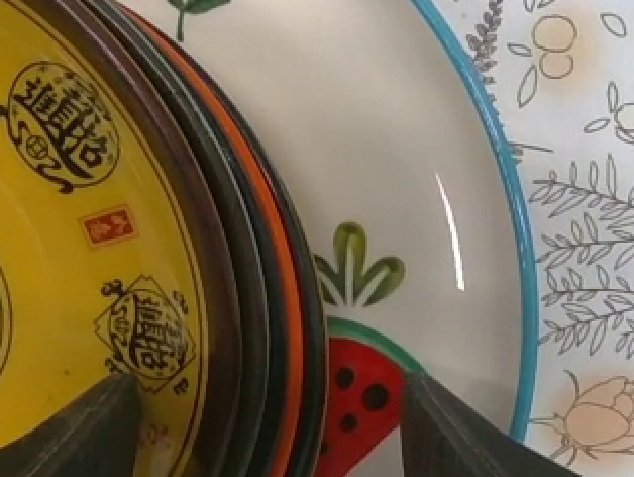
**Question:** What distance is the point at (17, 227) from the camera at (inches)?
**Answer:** 5.7 in

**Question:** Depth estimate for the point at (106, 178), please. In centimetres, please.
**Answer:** 13.7 cm

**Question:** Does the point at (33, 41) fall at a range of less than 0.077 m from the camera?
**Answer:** no

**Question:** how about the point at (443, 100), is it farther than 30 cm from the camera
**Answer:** no

